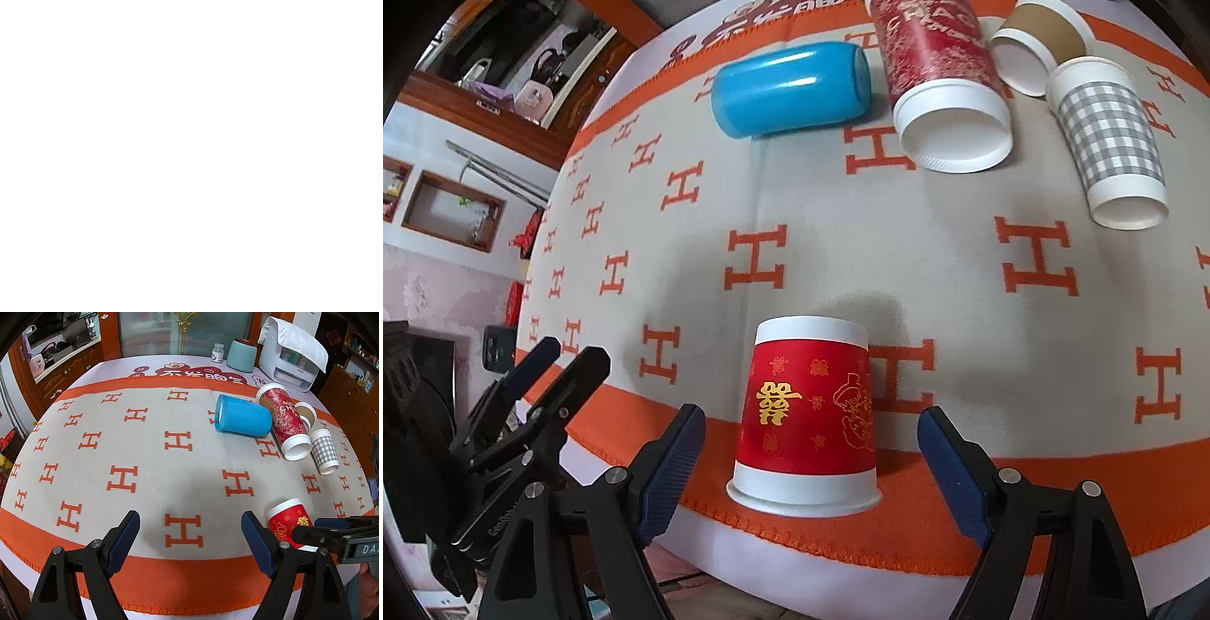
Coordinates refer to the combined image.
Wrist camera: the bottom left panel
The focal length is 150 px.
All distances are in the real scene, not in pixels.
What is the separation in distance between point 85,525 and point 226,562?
7.82 inches

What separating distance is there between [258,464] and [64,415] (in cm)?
48.3

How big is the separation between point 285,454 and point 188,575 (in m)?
0.258

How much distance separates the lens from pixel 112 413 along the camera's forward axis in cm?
29.6

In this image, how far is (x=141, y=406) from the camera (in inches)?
12.27

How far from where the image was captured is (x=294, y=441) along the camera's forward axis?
22.1cm

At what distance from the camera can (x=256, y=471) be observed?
24.0 centimetres

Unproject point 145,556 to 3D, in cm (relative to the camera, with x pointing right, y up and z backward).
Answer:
(-5.4, -11.1, -15.7)

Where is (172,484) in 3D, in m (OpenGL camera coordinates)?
(-0.024, -0.026, -0.215)

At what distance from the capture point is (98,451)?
0.780ft

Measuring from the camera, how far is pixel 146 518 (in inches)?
7.29

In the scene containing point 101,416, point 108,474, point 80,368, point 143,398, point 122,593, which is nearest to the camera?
point 122,593

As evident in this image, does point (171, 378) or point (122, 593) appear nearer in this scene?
point (122, 593)

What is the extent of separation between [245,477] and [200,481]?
0.245ft

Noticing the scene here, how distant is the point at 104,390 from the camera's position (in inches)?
14.09

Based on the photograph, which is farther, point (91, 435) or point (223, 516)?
point (91, 435)

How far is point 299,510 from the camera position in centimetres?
14.5

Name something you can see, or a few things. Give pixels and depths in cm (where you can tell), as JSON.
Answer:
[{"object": "blue cup", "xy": [242, 418], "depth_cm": 24.1}, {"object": "orange-and-grey cloth", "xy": [139, 454], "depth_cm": 24.0}, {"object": "tall red cup", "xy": [285, 422], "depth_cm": 23.9}, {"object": "grey checked cup", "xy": [324, 451]}, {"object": "brown cup", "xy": [305, 414], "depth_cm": 27.9}, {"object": "teal jar", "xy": [241, 356], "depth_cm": 44.9}]
